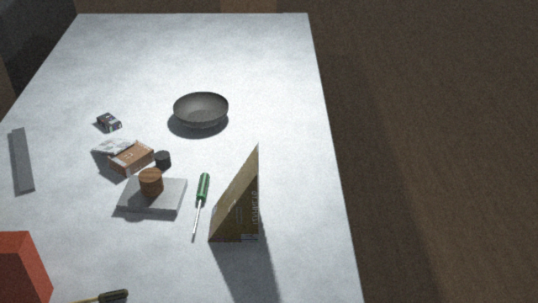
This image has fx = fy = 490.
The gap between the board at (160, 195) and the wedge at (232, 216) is 55 millimeters.
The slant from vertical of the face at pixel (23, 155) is 90 deg.
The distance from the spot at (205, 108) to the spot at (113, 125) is 200 millimeters.
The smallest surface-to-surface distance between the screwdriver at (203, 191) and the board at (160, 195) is 21 millimeters.
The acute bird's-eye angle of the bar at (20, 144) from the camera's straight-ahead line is 26 deg.
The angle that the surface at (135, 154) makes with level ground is 1 deg.
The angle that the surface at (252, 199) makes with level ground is 90 deg.
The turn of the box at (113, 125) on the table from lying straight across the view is 44 deg.
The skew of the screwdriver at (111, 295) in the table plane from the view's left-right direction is 14 deg.
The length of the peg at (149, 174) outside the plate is 34 millimeters.
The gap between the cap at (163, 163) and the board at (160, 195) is 33 millimeters.
